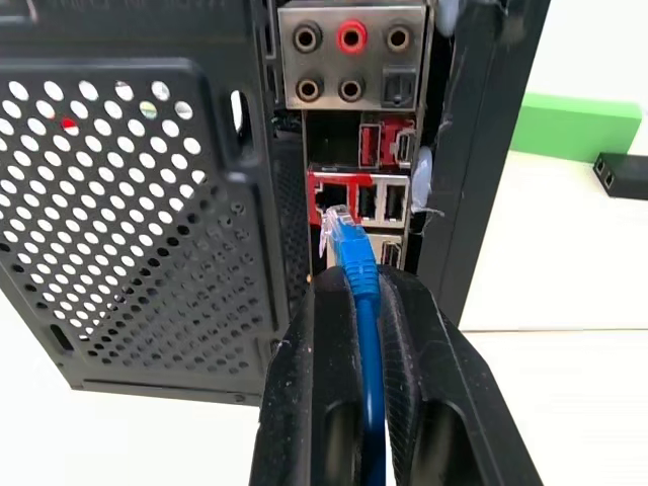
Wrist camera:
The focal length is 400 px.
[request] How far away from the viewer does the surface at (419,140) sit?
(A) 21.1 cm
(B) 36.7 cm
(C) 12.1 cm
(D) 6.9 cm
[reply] (C) 12.1 cm
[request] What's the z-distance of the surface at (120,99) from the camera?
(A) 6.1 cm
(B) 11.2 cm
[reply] (B) 11.2 cm
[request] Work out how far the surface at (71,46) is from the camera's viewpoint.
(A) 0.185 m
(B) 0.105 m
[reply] (B) 0.105 m
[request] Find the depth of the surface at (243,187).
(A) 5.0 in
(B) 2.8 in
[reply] (A) 5.0 in
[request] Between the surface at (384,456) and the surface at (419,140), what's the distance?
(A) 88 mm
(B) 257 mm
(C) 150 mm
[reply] (A) 88 mm
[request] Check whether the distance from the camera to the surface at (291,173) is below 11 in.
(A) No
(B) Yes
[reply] (B) Yes
